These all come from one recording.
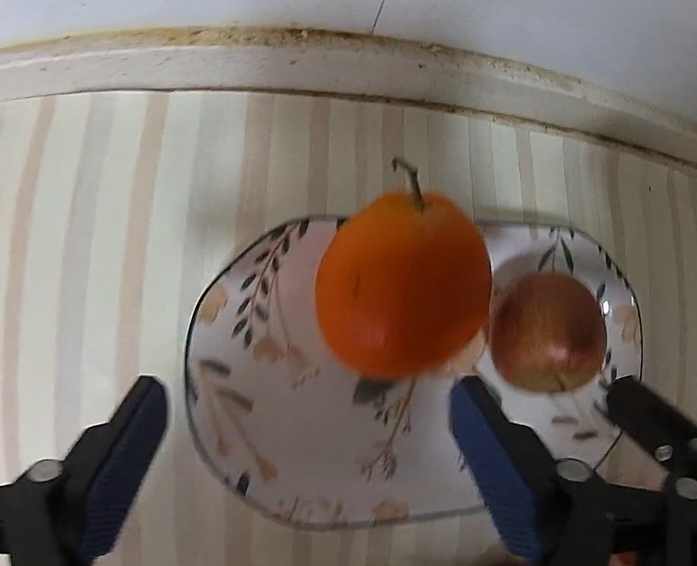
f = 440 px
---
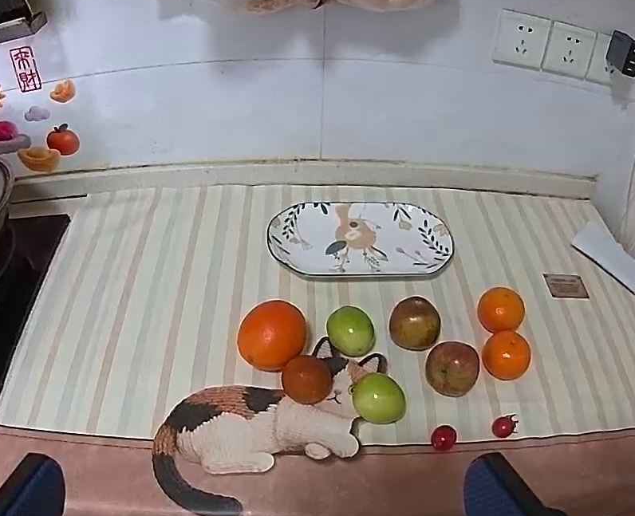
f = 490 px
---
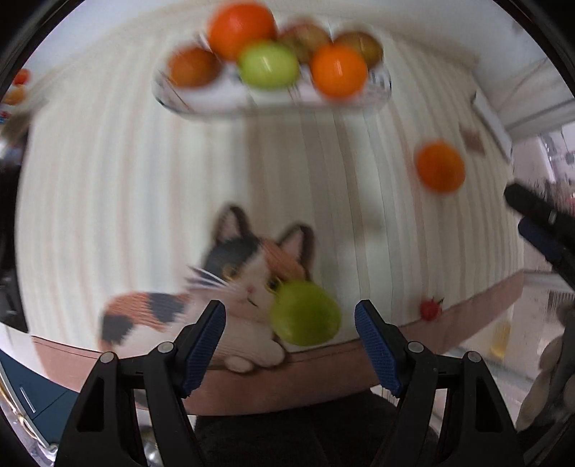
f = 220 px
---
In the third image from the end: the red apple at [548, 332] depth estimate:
0.189 meters
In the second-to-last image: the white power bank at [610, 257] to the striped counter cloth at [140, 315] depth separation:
0.121 meters
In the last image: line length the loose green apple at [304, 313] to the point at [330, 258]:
0.068 meters
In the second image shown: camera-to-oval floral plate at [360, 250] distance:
0.733 meters
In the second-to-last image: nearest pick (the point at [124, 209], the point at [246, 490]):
the point at [246, 490]
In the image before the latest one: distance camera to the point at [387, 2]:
0.568 meters
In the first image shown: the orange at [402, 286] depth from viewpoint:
0.163 meters
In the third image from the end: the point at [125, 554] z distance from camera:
0.202 meters
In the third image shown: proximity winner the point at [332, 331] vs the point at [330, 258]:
the point at [332, 331]
